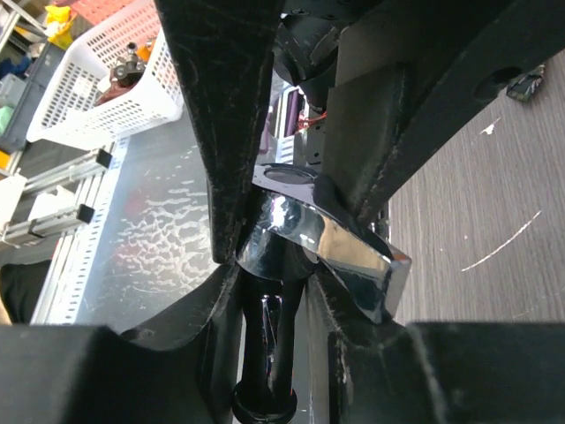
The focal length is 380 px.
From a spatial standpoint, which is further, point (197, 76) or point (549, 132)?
point (549, 132)

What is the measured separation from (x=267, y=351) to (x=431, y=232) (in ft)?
0.94

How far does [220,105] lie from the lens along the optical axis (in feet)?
0.24

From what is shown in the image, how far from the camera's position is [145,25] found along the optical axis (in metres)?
0.75

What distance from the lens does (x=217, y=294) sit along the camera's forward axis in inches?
3.97

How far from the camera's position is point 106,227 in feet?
2.10

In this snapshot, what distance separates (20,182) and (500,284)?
0.92 metres

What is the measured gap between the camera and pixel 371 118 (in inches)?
3.80

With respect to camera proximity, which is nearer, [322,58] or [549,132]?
[549,132]

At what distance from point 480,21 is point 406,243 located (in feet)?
1.05

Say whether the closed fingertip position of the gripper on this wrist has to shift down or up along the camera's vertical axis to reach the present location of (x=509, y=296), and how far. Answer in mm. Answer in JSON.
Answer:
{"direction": "down", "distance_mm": 47}

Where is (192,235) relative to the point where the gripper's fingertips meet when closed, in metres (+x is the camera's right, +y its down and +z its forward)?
(-0.118, 0.012, 0.369)

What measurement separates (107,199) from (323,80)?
0.45 m

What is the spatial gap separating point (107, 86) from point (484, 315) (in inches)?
32.08

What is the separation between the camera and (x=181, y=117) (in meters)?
0.66

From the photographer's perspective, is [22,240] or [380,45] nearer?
[380,45]

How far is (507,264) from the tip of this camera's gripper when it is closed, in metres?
0.25

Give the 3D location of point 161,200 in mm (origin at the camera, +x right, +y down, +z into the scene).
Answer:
(-186, -17, 587)

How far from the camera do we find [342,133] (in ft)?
0.38

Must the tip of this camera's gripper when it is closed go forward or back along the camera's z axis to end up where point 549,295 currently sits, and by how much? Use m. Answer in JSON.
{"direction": "forward", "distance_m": 0.139}

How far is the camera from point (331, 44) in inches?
15.44

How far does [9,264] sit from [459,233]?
0.89 meters

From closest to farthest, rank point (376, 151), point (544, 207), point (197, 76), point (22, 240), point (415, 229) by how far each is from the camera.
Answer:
point (197, 76)
point (376, 151)
point (544, 207)
point (415, 229)
point (22, 240)

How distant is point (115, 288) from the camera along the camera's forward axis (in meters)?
0.56

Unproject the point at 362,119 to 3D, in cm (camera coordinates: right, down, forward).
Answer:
(2.1, -2.4, 10.1)

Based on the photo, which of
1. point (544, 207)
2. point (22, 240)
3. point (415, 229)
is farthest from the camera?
point (22, 240)

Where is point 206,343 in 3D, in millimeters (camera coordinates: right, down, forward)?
(-14, 24, 68)
